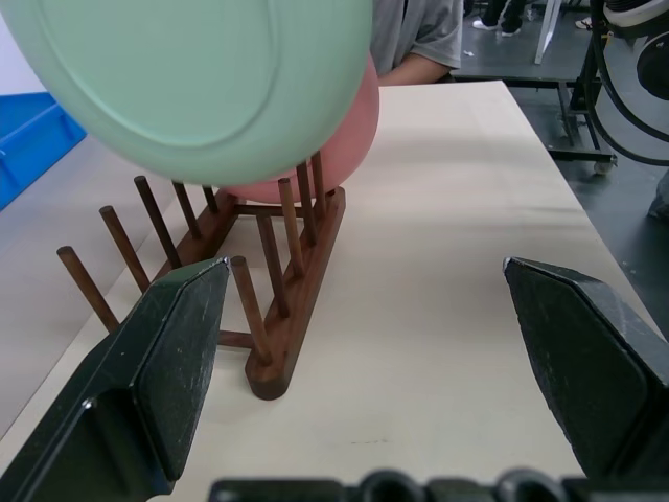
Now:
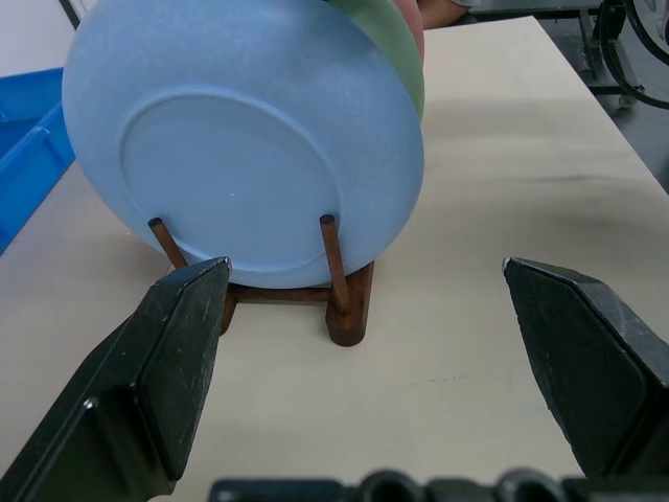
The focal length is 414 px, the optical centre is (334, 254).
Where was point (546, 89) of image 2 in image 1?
[514, 146]
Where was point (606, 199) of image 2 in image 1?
[568, 261]
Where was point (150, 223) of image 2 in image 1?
moved
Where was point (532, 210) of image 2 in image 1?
[489, 268]
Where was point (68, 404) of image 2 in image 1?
on the gripper
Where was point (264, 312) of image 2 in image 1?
hidden
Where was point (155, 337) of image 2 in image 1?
on the gripper
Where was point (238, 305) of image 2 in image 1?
hidden
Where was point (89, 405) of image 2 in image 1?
on the gripper
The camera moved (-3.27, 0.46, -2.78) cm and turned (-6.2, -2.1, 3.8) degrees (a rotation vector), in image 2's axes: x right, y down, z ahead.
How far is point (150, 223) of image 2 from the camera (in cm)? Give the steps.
In image 1: it moved, so can't triangulate
Depth ≈ 22.8 cm
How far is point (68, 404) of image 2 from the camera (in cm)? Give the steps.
In image 1: it moves with the camera, so can't triangulate
Depth ≈ 5.7 cm
